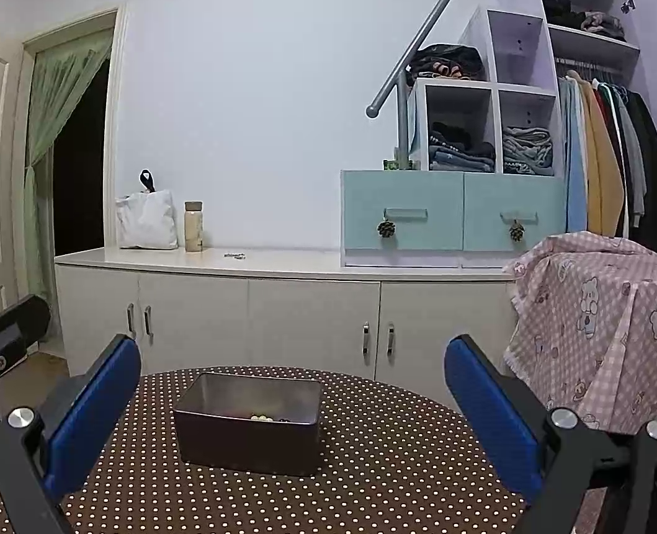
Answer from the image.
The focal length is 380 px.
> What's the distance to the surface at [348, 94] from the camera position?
1386 mm
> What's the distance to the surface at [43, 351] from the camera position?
1924 mm
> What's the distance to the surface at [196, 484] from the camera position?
315 mm
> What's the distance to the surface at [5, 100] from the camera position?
1435 mm
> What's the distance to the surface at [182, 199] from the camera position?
1510 mm
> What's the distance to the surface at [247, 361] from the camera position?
1117 mm
